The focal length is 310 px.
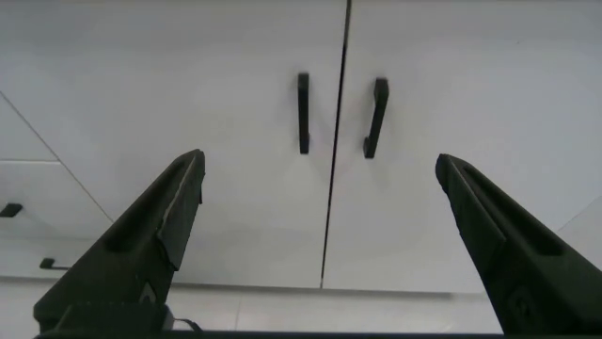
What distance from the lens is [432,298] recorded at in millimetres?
738

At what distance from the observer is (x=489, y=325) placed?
70.1cm

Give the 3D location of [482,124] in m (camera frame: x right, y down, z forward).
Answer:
(0.214, -0.051, 0.358)

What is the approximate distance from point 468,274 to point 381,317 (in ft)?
0.718

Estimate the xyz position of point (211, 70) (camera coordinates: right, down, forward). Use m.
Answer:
(-0.094, -0.105, 0.327)

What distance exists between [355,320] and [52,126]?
0.684 meters

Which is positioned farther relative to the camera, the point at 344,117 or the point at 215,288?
the point at 215,288

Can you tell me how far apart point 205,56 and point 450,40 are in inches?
9.43

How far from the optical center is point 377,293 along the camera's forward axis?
0.749m

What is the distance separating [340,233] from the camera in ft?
1.768

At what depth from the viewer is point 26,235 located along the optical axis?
2.098ft

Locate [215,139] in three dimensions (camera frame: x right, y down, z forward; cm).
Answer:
(-10.9, -3.7, 40.2)

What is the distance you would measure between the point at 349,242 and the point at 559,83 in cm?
37.7

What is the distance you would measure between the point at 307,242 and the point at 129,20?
0.432 metres

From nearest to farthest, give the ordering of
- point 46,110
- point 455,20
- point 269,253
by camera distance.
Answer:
1. point 455,20
2. point 46,110
3. point 269,253

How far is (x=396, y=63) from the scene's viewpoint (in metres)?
0.309

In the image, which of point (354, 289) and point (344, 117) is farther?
point (354, 289)

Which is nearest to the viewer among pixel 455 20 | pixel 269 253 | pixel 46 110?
pixel 455 20

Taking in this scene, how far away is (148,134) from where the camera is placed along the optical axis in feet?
1.313

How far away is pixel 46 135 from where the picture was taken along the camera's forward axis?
0.407 metres

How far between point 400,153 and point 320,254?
292mm

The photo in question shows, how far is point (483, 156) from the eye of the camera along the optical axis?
39.5cm

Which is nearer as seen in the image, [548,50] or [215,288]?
[548,50]
